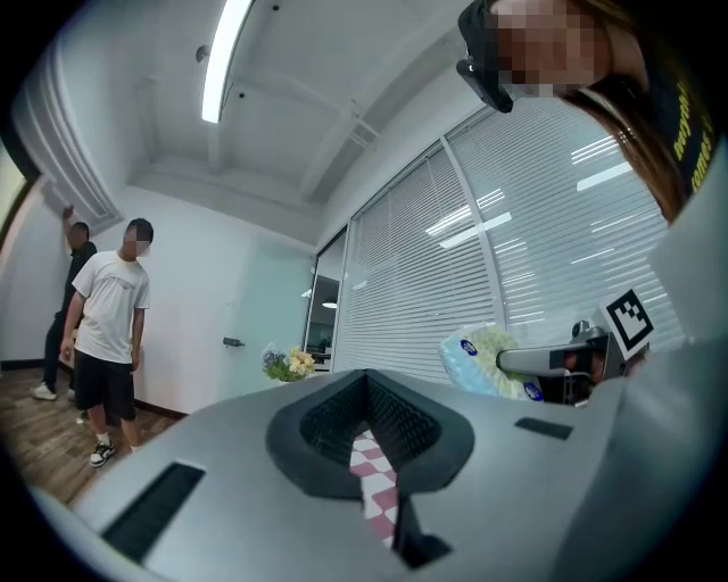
[INFO] farther from camera (pixel (355, 315) vs pixel (324, 222)): pixel (324, 222)
[INFO] pixel (291, 167) farther than pixel (491, 252) by (cm): 170.0
[INFO] pixel (405, 359) depth value (cm): 75.1
